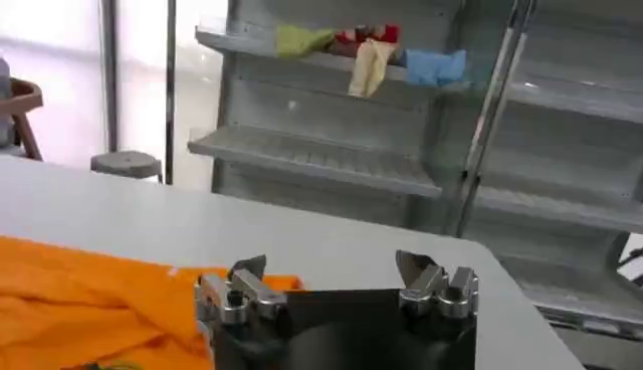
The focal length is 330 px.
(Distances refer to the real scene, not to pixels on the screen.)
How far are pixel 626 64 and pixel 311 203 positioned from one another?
4.645ft

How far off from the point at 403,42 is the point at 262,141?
0.701 meters

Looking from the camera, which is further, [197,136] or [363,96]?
[197,136]

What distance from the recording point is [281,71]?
1409 mm

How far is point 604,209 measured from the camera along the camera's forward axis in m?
1.247

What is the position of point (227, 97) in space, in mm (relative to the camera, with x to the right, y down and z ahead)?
(-430, -413, 1456)

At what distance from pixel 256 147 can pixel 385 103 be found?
1.901ft

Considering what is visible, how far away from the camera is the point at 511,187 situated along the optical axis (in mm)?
1300

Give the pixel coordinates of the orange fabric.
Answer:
[91, 303]

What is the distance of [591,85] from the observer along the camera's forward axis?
1.374 meters

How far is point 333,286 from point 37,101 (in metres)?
1.668

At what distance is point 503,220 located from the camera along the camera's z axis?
4.902 ft

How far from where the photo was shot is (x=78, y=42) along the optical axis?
1.676m

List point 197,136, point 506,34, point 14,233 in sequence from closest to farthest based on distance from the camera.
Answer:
point 14,233
point 506,34
point 197,136

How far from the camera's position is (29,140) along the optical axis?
56.21 inches

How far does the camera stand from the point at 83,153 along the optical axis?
1867 millimetres

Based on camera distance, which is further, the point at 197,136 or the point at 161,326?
the point at 197,136

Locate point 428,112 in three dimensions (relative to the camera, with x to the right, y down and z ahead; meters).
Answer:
(0.439, -0.337, 1.419)
